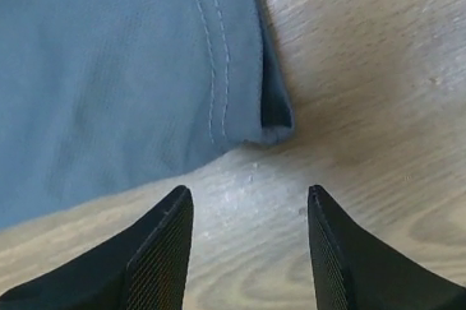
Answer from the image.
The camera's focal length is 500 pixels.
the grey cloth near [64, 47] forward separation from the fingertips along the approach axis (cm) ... 5.1
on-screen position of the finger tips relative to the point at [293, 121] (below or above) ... below
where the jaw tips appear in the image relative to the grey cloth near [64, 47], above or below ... below
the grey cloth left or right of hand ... left
